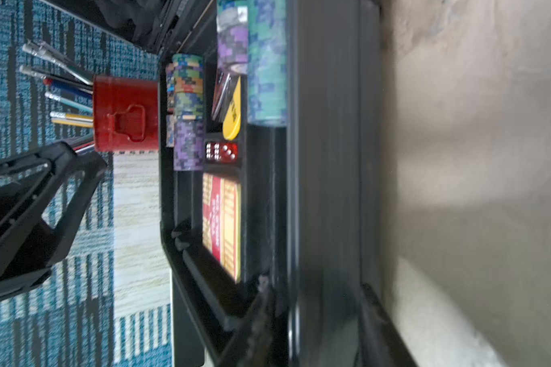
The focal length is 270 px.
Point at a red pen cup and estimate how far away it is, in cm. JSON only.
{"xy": [124, 119], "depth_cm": 32.2}
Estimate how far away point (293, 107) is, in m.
0.095
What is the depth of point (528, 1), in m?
0.082
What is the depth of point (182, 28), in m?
0.231
